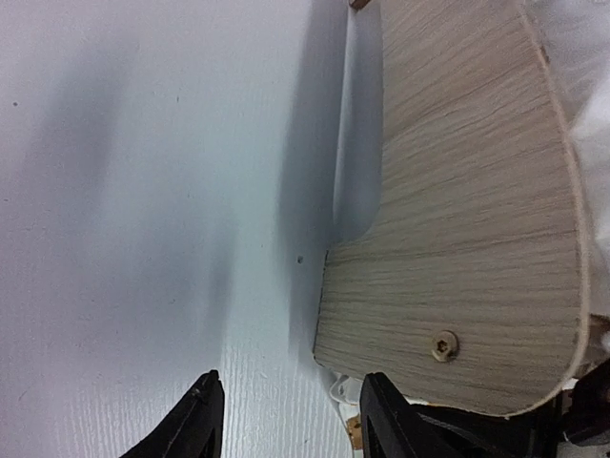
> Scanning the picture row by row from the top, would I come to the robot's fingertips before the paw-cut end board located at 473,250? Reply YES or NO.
NO
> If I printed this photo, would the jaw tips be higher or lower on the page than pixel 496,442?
Higher
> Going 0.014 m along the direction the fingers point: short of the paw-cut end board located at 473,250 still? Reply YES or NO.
YES
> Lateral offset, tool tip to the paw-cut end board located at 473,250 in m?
Right: 0.065 m
